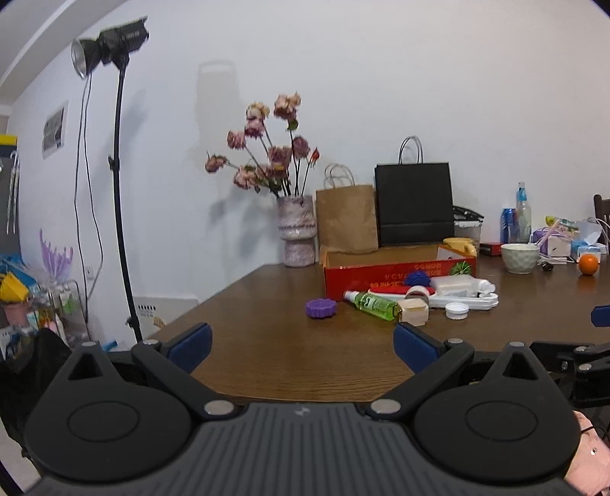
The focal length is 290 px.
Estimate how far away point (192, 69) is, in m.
1.045
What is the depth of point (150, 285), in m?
1.263
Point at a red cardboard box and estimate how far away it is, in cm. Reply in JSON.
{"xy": [384, 267], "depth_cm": 54.2}
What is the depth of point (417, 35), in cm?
83.6
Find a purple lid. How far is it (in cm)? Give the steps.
Position in the image: (318, 309)
Edge pixels: (305, 308), (336, 308)
Apparent span = 336 - 305 = 31 px
True span: about 5.2 cm
Distance from the camera = focal length * true span / apparent span = 290 * 5.2 / 31 = 48.6 cm
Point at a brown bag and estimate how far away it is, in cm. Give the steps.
Position in the image: (346, 209)
Edge pixels: (316, 214), (375, 210)
Apparent span = sqrt((375 - 316)^2 + (214 - 210)^2) = 59 px
True span: about 20.8 cm
Distance from the camera = focal length * true span / apparent span = 290 * 20.8 / 59 = 102.2 cm
